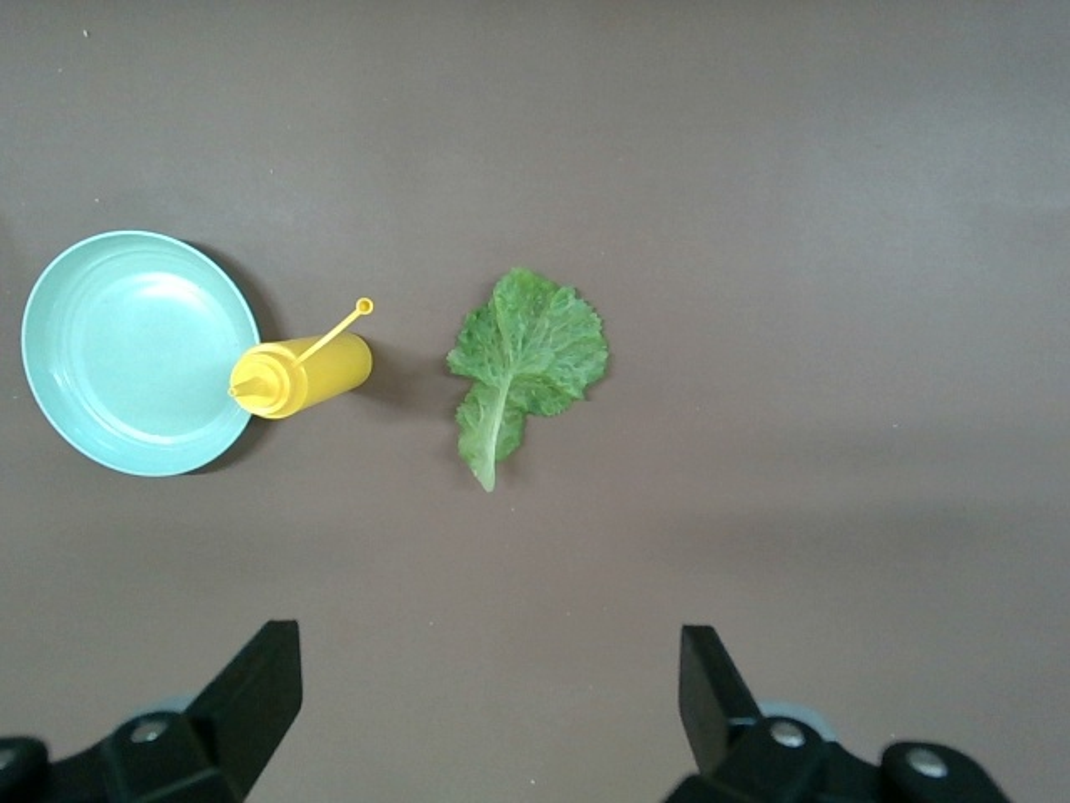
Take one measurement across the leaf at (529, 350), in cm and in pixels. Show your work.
Real size ≈ 13.9 cm
Opposite edges: (458, 422), (580, 300)
Apparent size = √((580 - 458)² + (422 - 300)²) = 173 px
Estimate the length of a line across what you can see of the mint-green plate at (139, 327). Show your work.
Real size ≈ 19.7 cm
Opposite edges: (123, 471), (153, 234)
Apparent size = √((153 - 123)² + (471 - 234)²) = 239 px
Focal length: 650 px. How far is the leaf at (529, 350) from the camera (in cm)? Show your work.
Distance from the camera = focal length · real size / apparent size = 650 · 13.9 / 173 = 52.2 cm
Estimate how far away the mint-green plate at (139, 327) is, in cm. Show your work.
Distance from the camera = focal length · real size / apparent size = 650 · 19.7 / 239 = 53.6 cm
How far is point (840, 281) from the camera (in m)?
0.512
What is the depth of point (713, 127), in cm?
49.7
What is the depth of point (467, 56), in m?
0.496
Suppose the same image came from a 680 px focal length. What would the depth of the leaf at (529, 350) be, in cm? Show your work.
Distance from the camera = focal length · real size / apparent size = 680 · 13.9 / 173 = 54.6 cm
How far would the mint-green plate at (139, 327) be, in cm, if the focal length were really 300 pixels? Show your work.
Distance from the camera = focal length · real size / apparent size = 300 · 19.7 / 239 = 24.7 cm
